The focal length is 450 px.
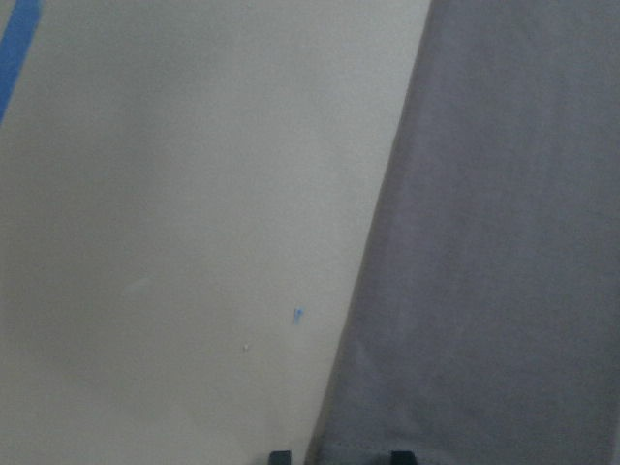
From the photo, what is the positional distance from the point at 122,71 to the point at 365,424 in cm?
15.5

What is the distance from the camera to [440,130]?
17.3 centimetres

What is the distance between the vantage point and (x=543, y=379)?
16.8cm

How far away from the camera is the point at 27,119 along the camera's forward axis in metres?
0.160

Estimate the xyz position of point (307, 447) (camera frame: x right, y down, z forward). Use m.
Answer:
(-0.001, 0.075, 0.159)

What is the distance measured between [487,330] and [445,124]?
0.261ft

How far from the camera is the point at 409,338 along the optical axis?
165 millimetres

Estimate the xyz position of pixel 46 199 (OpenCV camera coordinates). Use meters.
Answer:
(-0.093, -0.013, 0.159)

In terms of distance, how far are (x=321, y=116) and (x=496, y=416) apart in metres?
0.128

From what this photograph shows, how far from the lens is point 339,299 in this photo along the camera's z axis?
0.164m

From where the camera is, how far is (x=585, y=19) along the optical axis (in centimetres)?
18.1

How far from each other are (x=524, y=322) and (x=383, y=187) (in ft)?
0.241

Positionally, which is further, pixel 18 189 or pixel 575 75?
pixel 575 75

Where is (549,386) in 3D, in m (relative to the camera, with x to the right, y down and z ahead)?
(0.089, 0.056, 0.168)

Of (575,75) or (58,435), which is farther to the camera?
(575,75)

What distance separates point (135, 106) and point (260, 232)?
6.5cm

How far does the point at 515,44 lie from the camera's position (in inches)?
7.00

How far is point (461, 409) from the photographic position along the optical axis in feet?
0.540

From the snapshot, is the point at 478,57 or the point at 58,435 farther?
the point at 478,57

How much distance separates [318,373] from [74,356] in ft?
0.279

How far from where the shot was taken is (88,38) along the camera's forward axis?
16.4 centimetres
